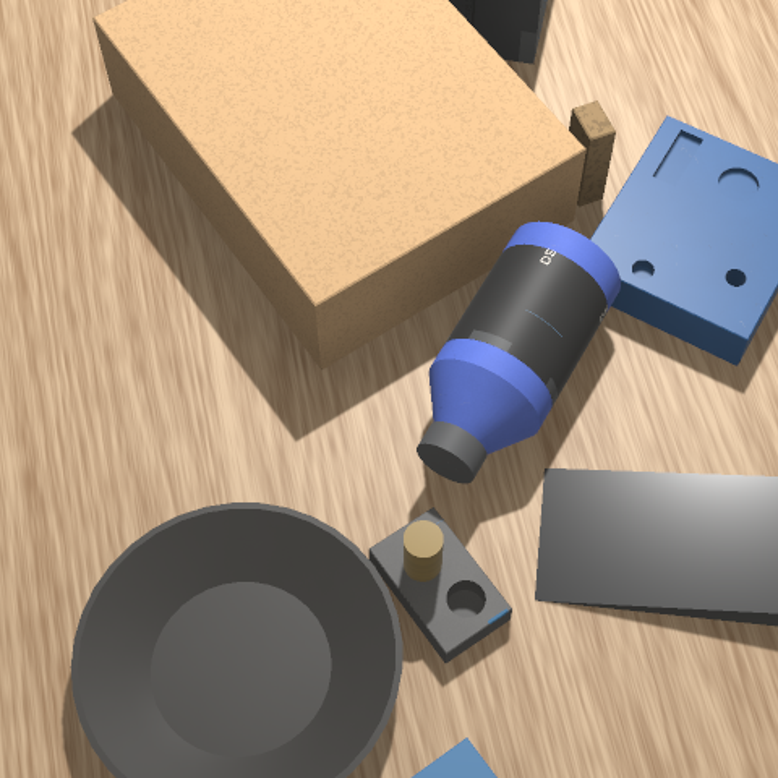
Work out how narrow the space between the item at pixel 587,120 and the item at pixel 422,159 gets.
0.3 in
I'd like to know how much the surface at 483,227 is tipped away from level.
90°
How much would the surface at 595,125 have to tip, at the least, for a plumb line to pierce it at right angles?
1°
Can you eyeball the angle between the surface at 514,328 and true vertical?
88°
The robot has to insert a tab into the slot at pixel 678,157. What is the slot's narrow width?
0.5 in
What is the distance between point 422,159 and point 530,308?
3.8 in
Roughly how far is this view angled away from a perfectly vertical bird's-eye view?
28°
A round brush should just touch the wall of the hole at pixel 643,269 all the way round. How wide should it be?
0.4 in
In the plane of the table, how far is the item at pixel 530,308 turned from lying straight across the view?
61°
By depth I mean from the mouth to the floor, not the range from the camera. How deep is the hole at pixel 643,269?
0.2 in
